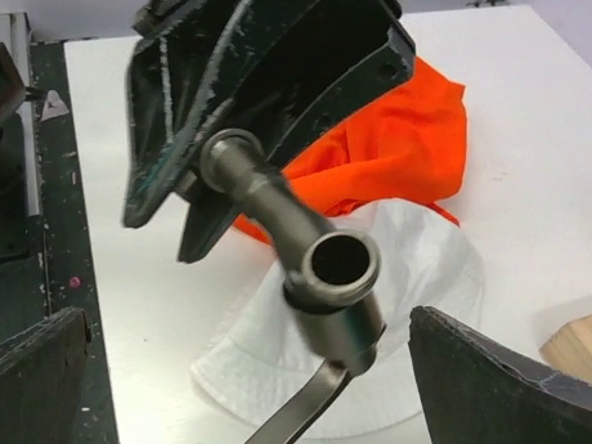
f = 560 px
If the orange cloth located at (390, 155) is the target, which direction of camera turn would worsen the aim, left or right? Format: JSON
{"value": "left"}
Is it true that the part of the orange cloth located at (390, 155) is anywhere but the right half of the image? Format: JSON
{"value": "no"}
